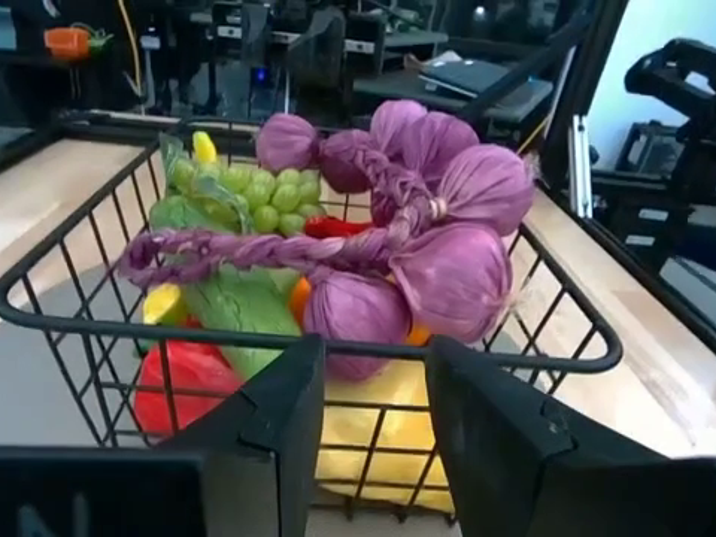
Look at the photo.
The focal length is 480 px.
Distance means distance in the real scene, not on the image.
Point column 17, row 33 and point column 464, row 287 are 214.6 centimetres apart.
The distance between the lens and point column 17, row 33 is 167.6 centimetres.
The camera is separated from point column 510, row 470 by 6.6 centimetres.
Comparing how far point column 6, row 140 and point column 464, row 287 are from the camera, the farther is point column 6, row 140.
